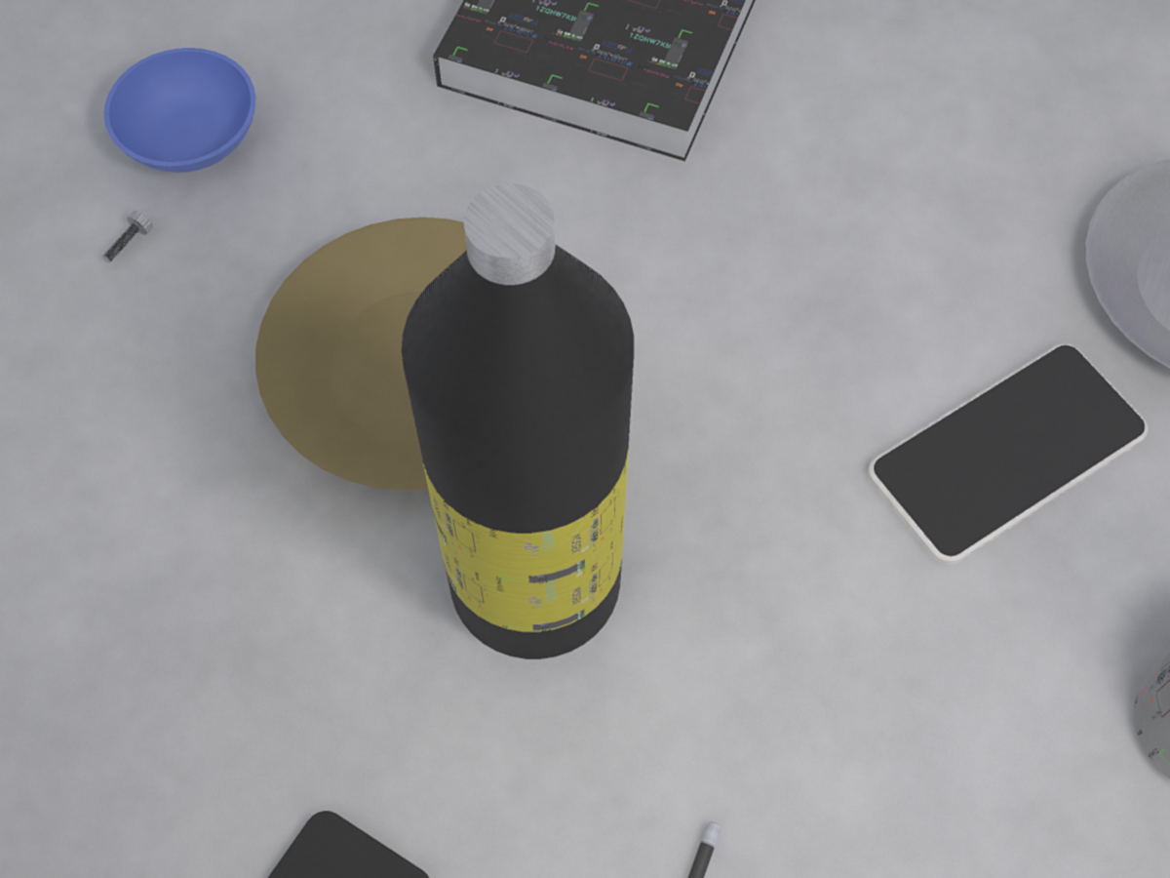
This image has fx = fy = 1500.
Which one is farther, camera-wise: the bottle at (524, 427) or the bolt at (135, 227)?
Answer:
the bolt
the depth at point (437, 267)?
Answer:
84.9 centimeters
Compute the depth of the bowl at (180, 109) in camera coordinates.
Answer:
90.9 centimeters
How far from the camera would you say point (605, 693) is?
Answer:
74.5 centimeters
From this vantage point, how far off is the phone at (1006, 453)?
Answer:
79.7 centimeters
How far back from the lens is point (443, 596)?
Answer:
76.8 centimeters
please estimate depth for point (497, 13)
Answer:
91.2 centimeters
